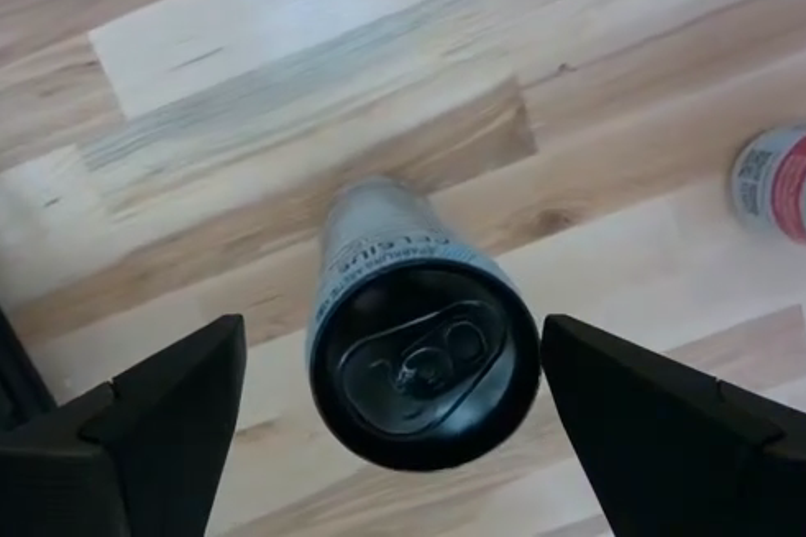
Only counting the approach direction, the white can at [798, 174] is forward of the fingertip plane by 0.131 meters.
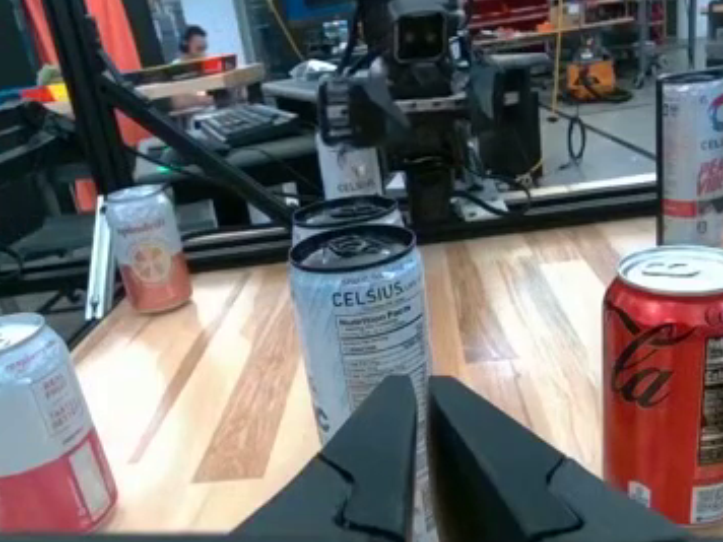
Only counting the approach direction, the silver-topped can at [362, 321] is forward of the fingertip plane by 0.155 meters.
